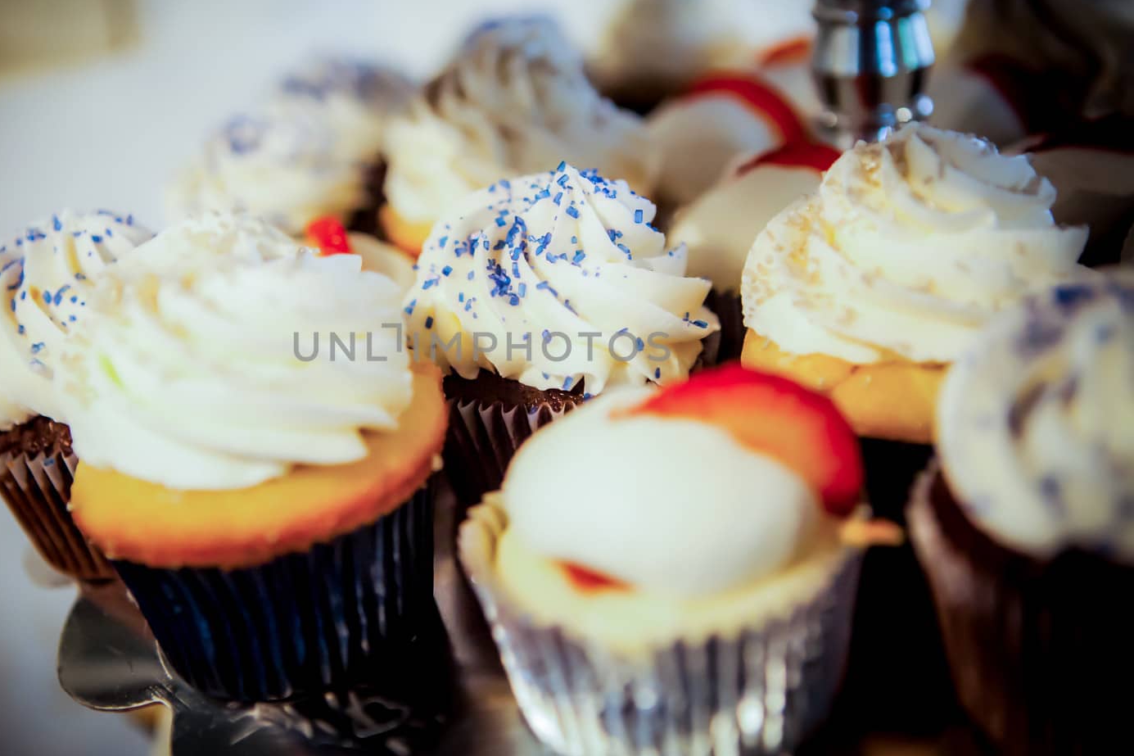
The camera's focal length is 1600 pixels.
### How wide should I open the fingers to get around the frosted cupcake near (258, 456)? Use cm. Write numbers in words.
seven centimetres

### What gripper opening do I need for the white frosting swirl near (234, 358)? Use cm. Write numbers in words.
six centimetres

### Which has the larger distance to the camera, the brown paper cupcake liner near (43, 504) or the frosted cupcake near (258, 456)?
the brown paper cupcake liner

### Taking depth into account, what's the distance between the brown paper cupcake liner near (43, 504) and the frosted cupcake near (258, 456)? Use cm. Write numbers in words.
nine centimetres

